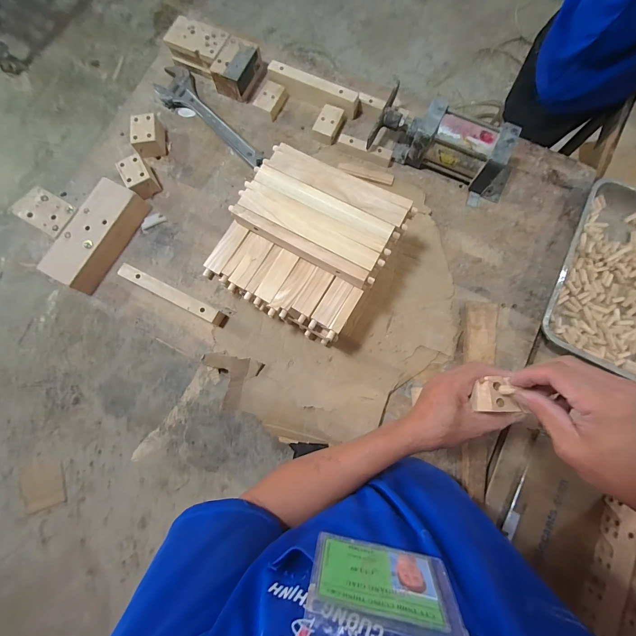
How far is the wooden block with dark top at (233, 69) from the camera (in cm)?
71.7
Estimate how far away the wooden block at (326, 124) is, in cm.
70.3
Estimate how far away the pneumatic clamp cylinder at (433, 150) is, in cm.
64.7
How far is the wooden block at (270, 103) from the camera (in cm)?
72.1
